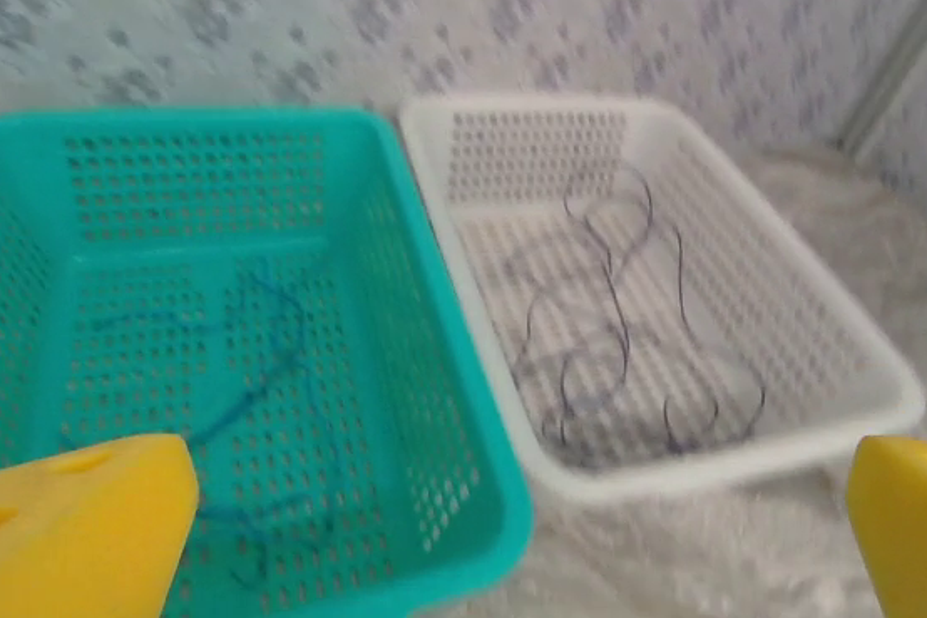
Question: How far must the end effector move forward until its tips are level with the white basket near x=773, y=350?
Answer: About 32.4 cm

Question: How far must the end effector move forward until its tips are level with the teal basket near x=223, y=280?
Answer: About 34.2 cm

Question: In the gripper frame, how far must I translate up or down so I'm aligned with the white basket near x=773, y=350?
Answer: Down: 21.4 cm

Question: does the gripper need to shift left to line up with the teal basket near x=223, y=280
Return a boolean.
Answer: True

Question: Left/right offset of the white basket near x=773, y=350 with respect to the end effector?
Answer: Right: 18.8 cm

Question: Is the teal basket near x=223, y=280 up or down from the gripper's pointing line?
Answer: Down

